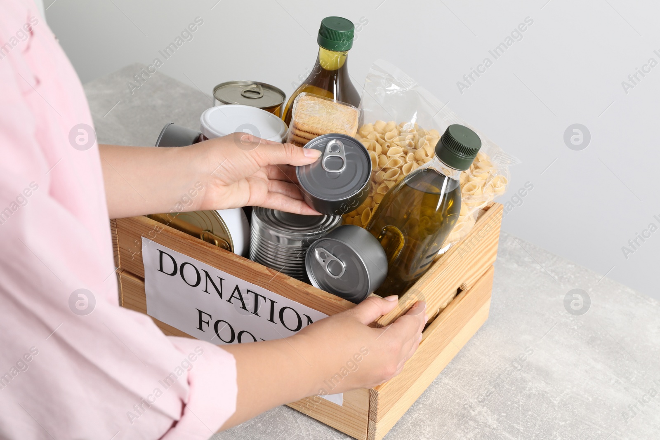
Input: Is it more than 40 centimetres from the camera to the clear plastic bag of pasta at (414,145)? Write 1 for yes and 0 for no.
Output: 1
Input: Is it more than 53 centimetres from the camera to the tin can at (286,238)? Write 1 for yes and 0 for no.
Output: 1
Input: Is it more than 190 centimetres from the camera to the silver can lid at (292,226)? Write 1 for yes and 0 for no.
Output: 0
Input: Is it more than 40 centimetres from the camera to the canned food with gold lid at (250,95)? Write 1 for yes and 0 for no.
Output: 1
